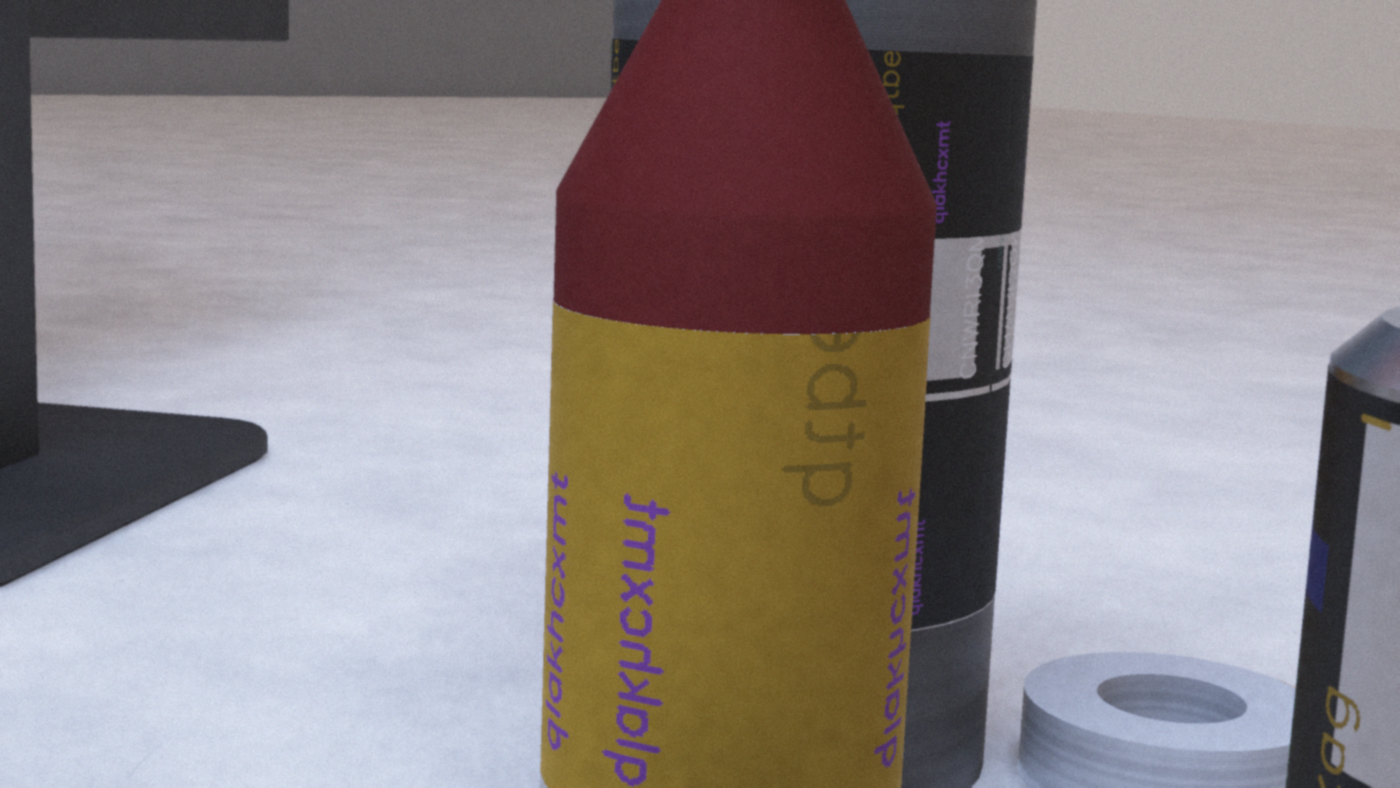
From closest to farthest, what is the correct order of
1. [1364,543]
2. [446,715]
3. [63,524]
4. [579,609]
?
[1364,543]
[579,609]
[446,715]
[63,524]

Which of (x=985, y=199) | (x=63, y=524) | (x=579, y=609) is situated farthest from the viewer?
(x=63, y=524)

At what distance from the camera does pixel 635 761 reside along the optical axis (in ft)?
1.034

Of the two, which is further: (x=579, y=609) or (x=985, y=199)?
(x=985, y=199)

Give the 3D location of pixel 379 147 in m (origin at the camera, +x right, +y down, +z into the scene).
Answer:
(-0.414, -0.319, 2.495)

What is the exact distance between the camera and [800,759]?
1.030ft

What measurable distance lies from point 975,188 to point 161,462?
0.357 metres

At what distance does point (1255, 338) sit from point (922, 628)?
0.767m

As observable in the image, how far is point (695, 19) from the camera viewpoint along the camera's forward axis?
0.308 meters

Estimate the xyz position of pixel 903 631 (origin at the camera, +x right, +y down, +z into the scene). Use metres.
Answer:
(0.035, 0.040, 0.328)

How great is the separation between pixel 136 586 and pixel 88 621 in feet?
0.109

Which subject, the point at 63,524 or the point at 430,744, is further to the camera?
the point at 63,524

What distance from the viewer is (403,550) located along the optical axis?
584 mm

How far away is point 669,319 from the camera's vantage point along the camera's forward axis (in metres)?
0.301

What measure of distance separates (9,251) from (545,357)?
0.354 metres

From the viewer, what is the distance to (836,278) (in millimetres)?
301

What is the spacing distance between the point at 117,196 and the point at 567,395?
1455 mm

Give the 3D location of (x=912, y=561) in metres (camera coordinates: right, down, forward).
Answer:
(0.036, 0.029, 0.329)

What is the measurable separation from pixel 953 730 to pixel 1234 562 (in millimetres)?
237

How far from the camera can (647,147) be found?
304 mm

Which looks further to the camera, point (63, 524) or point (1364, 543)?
point (63, 524)

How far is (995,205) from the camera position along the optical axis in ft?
1.263

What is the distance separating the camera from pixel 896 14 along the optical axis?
363mm
